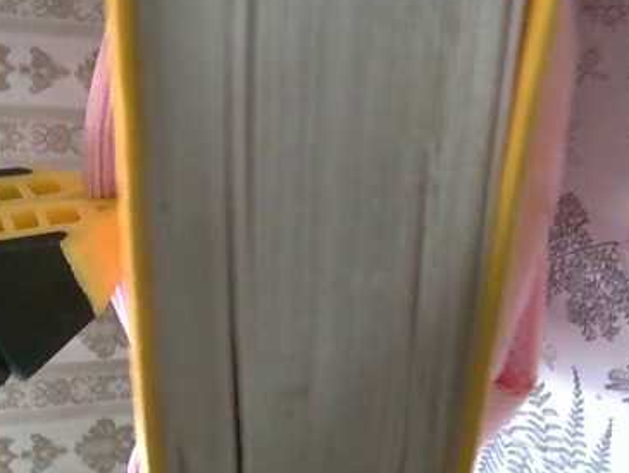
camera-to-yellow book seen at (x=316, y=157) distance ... 5.3cm
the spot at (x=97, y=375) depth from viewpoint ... 75.3cm
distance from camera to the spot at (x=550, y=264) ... 33.4cm
